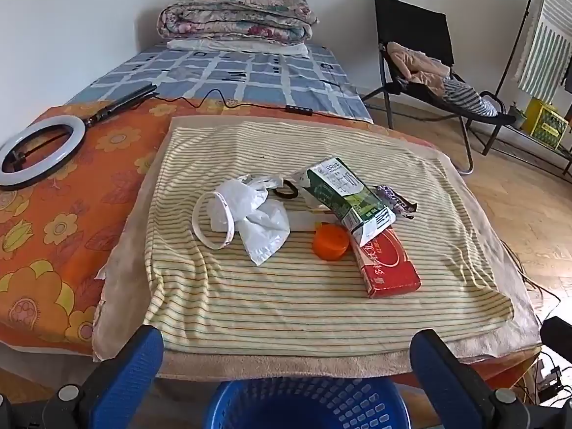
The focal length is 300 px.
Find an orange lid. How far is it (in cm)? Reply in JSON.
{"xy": [330, 243], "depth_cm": 37.9}
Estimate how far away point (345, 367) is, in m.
0.301
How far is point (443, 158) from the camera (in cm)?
67.8
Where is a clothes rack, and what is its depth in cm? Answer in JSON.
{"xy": [491, 141], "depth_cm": 150.8}
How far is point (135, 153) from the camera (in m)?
0.512
